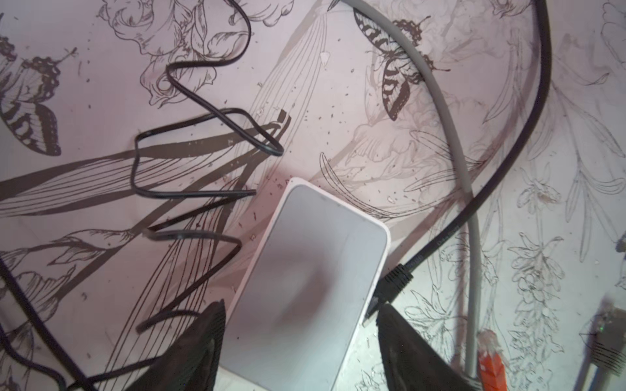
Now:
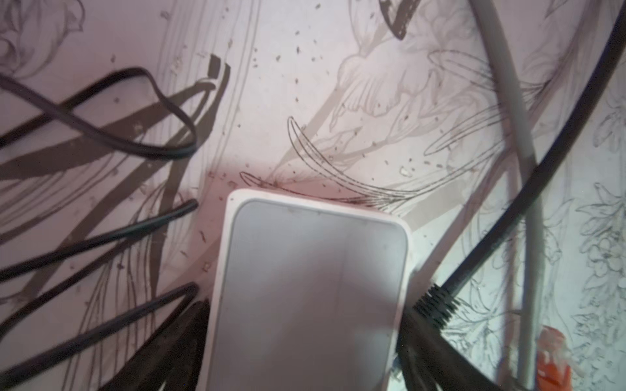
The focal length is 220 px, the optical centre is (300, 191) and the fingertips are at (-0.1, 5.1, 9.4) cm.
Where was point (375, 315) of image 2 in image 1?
[360, 277]
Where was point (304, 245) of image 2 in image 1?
[324, 224]
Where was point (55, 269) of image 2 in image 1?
[161, 215]
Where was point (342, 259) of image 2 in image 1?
[345, 239]
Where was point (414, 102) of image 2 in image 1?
[399, 157]
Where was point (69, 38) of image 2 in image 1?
[204, 87]
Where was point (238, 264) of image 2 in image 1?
[284, 220]
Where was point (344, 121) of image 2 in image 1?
[354, 161]
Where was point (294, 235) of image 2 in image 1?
[321, 214]
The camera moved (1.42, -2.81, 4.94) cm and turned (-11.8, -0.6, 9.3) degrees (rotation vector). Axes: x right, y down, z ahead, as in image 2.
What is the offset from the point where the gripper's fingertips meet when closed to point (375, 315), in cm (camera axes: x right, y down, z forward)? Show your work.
Same point in image 1: (360, 277)
Lens distortion: small
With the camera's turn undone = (360, 277) rotated by (11.8, 0.6, -9.3) degrees = (368, 218)
Shift in y = 218 − 315 = -97 px
Pixels from centre = 218 − 191 = 27 px
Depth = (focal length × move down − pixels from centre × move ahead) / shift = (220 × (-2.81) − 27 × 4.94) / (-97) = (-618.2 − 133.38) / (-97) = -751.58 / (-97) = 7.7 cm
Right of the camera ≈ 2.6 cm
Down from the camera ≈ 4.1 cm
Offset = (right, down, depth) − fingertips = (2.6, 4.1, 7.7) − (-0.1, 5.1, 9.4) = (2.7, -1.0, -1.7) cm
Between the fingers? maybe
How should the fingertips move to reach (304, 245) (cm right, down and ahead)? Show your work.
Same point in image 1: (324, 224)
Lens distortion: small
With the camera's turn undone = (324, 224) rotated by (11.8, 0.6, -9.3) degrees = (327, 174)
Shift in y = 174 − 245 = -71 px
Pixels from centre = 174 − 191 = -17 px
Depth = (focal length × move down − pixels from centre × move ahead) / shift = (220 × (-2.81) − (-17) × 4.94) / (-71) = (-618.2 − (-83.98)) / (-71) = -534.22 / (-71) = 7.5 cm
Right of the camera = (x − centre x) × depth / focal length = (304 − 300) × 7.5 / 220 = 0.1 cm
Down from the camera = (y − centre y) × depth / focal length = (245 − 191) × 7.5 / 220 = 1.8 cm
Offset = (right, down, depth) − fingertips = (0.1, 1.8, 7.5) − (-0.1, 5.1, 9.4) = (0.2, -3.3, -1.9) cm
Between the fingers? no
